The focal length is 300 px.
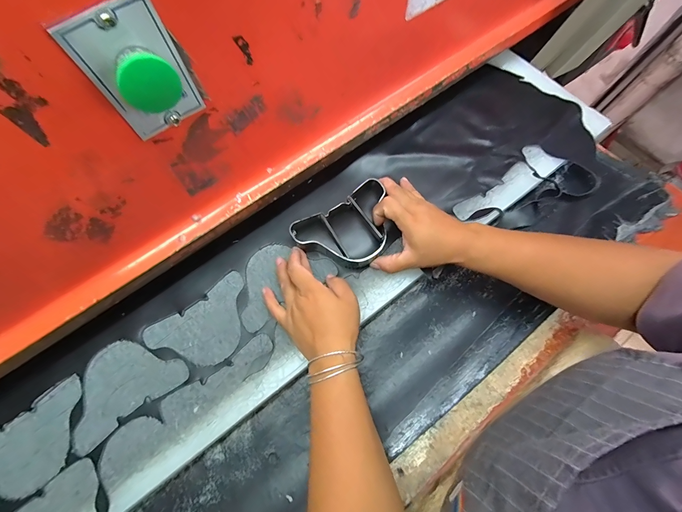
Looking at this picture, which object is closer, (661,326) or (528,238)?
(661,326)

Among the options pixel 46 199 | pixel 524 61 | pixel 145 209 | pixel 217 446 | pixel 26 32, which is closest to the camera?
pixel 26 32

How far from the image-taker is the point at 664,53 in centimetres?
123.8

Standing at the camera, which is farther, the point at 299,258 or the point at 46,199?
the point at 299,258

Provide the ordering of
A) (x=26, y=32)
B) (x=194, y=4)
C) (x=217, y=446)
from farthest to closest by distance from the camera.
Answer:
1. (x=217, y=446)
2. (x=194, y=4)
3. (x=26, y=32)

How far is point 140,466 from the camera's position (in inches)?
13.51

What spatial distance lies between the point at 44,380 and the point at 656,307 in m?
0.666

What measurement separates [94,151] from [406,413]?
414 millimetres

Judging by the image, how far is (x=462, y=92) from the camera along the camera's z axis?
0.524m

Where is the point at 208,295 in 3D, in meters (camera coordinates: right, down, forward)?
(-0.178, 0.052, 0.408)

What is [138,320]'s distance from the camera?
1.302ft

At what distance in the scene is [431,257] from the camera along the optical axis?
15.22 inches

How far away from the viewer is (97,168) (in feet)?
0.841

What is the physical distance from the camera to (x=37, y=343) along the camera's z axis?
327 millimetres

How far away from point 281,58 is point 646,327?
1.379 feet

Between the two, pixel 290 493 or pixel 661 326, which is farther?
pixel 290 493

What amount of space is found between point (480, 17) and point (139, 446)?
861 millimetres

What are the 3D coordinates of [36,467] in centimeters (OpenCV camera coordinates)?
(-34.1, 23.7, 34.1)

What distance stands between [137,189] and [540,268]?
0.454 m

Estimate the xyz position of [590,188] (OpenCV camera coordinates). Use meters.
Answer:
(0.407, -0.110, 0.496)

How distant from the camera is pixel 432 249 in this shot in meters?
0.382

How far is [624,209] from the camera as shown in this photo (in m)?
0.471

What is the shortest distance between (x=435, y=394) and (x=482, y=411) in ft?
0.195
